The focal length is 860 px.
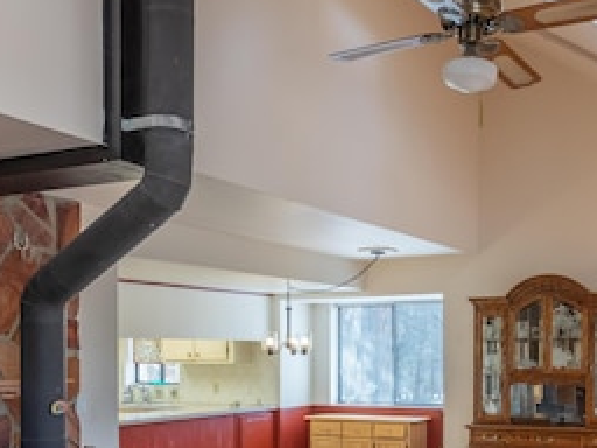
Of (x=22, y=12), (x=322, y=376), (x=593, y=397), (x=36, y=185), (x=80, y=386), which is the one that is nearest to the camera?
(x=22, y=12)

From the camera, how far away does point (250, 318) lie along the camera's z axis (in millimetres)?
9064

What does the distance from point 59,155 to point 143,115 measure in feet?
1.59

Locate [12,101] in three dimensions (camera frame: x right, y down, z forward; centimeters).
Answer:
(-105, -44, 333)

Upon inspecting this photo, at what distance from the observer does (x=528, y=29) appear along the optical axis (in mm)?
3500

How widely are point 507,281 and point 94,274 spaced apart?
184 inches

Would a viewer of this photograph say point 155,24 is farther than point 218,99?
No

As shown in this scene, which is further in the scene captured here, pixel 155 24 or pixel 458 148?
pixel 458 148

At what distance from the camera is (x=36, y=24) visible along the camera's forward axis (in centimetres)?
343

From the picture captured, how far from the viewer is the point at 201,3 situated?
14.5ft

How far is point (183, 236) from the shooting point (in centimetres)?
672

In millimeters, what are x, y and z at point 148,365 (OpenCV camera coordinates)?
(-1611, 1530, 9335)

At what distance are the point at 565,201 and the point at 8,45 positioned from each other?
542 centimetres

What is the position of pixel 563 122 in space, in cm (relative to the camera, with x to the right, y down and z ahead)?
(234, -89, 757)

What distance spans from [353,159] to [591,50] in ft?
6.84

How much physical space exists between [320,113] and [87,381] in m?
2.16

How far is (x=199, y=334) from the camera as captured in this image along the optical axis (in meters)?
8.25

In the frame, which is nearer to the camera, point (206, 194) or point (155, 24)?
point (155, 24)

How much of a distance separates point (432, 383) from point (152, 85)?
636 centimetres

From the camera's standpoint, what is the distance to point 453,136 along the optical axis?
7.50 m

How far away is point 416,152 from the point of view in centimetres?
677

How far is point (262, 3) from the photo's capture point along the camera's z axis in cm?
494

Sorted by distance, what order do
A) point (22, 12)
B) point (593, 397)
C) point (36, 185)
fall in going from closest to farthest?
point (22, 12) → point (36, 185) → point (593, 397)
